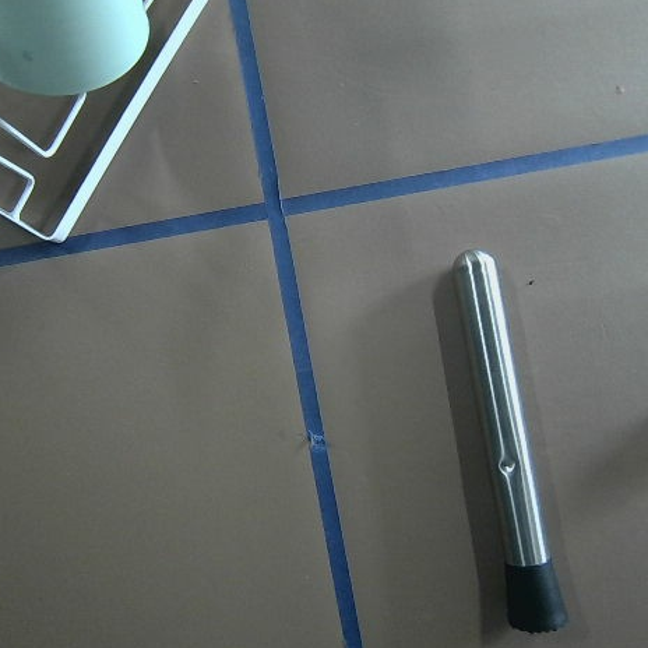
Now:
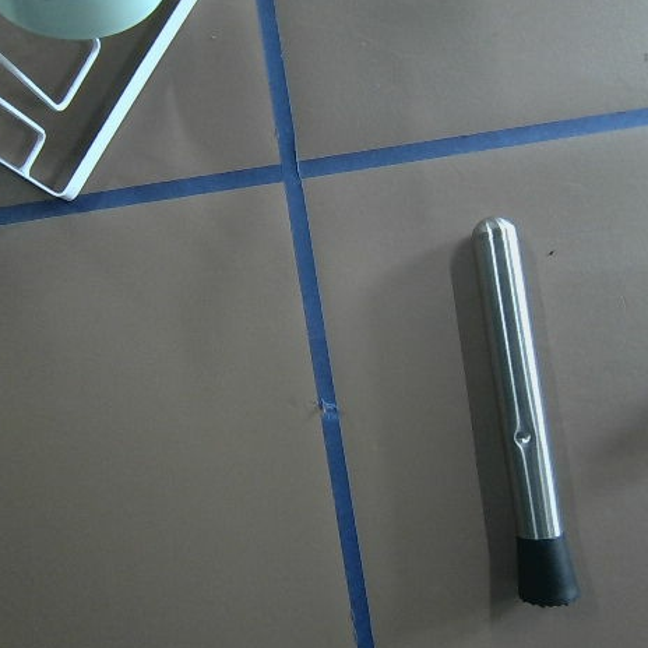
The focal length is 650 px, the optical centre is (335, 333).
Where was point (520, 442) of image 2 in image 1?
[504, 470]
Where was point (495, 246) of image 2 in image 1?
[474, 278]
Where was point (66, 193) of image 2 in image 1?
[55, 236]
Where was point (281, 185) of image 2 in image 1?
[265, 222]
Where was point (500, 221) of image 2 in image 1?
[479, 254]
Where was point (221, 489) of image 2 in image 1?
[212, 522]
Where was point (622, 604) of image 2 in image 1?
[611, 627]
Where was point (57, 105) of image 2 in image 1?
[45, 152]
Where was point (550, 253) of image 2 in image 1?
[530, 283]
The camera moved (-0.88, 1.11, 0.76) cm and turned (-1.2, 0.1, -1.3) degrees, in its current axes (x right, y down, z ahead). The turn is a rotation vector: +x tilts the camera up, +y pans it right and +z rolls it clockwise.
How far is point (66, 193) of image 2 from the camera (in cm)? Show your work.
Same point in image 1: (55, 236)
Lens distortion: small
Without the rotation = (55, 236) rotated by (1.2, -0.1, 1.3) degrees = (55, 216)
Shift in y = 216 - 193 = 23 px
Pixels from centre = 216 - 333 = -117 px
Depth = (focal length * move down - pixels from centre * move ahead) / shift = (650 * 1.11 - (-117) * 0.76) / 23 = (721.5 - (-88.92)) / 23 = 810.42 / 23 = 35.2 cm
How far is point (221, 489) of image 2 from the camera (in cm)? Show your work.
Same point in image 1: (212, 522)
Lens distortion: small
Without the rotation = (212, 522) rotated by (1.2, -0.1, 1.3) degrees = (207, 505)
Shift in y = 505 - 489 = 16 px
Pixels from centre = 505 - 333 = 172 px
Depth = (focal length * move down - pixels from centre * move ahead) / shift = (650 * 1.11 - 172 * 0.76) / 16 = (721.5 - 130.72) / 16 = 590.78 / 16 = 36.9 cm
